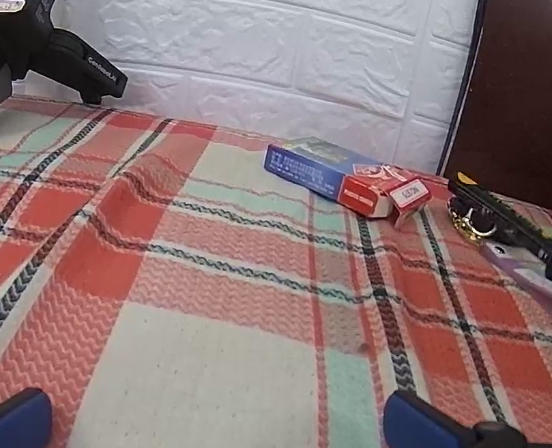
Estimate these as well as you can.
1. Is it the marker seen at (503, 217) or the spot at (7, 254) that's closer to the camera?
the spot at (7, 254)
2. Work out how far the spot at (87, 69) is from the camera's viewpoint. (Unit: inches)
14.0 inches
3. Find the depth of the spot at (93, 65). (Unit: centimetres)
35.7 centimetres
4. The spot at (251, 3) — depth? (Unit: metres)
0.406 metres
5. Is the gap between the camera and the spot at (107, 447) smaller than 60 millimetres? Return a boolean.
false
